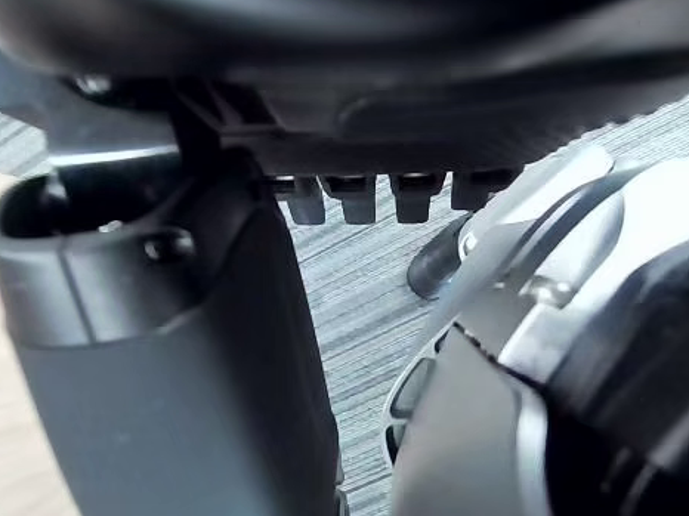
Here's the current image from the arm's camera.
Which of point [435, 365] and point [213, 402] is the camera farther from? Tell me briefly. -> Point [435, 365], it's more distant.
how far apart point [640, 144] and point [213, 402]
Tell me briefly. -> That's roughly 61.6 centimeters.
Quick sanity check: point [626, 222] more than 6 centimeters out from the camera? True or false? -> true
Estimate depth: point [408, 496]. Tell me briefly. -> Estimated at 9.0 centimeters.
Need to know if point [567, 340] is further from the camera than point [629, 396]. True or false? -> true
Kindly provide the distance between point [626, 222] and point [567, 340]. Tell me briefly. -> Somewhere around 4.8 centimeters.
